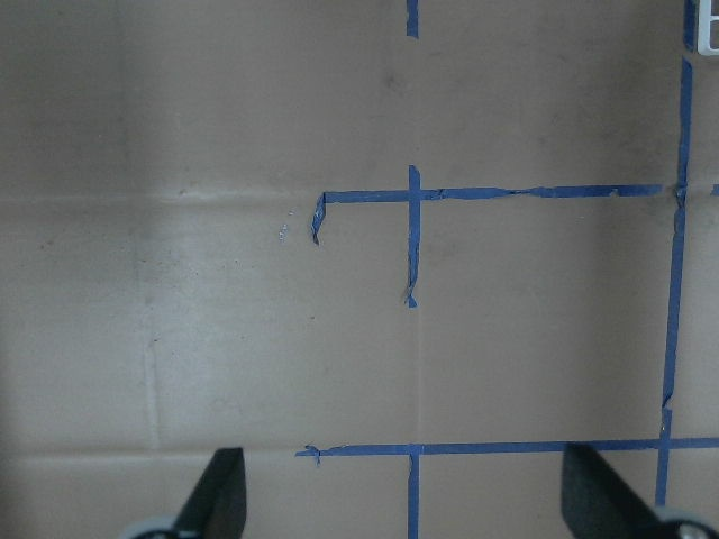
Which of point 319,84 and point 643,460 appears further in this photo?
point 643,460

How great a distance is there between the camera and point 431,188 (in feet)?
1.531

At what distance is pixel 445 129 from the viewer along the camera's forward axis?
46.0 centimetres

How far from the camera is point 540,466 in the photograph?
0.504m

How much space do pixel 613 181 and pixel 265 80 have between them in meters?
0.320

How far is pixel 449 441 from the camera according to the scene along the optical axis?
1.641 feet

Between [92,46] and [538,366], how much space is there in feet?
1.609

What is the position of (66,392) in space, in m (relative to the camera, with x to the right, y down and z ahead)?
(-0.279, 0.117, 0.493)

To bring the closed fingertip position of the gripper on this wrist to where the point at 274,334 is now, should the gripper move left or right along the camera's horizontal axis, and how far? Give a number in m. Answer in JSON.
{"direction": "left", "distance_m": 0.093}

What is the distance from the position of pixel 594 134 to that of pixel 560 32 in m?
0.093

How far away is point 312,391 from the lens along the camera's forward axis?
1.618 feet

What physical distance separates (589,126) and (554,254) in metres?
0.116

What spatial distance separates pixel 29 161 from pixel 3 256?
9.1 centimetres

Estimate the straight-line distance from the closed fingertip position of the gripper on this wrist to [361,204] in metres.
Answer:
0.330

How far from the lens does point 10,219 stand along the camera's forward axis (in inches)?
18.50

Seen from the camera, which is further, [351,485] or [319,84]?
[351,485]

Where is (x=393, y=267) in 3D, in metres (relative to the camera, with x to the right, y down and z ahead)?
(0.029, -0.002, 0.477)

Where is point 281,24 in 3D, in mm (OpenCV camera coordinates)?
(-69, -210, 447)

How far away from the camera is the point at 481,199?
1.536ft

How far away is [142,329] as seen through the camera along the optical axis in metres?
0.485

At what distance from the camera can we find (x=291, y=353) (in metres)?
0.488

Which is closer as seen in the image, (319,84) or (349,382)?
(319,84)

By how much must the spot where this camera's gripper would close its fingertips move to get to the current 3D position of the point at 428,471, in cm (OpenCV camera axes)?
(5.3, 13.7, 34.4)

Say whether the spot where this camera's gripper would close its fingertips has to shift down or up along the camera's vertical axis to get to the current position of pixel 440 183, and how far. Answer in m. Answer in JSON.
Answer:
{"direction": "up", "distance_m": 0.134}

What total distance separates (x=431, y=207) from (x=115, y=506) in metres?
0.422
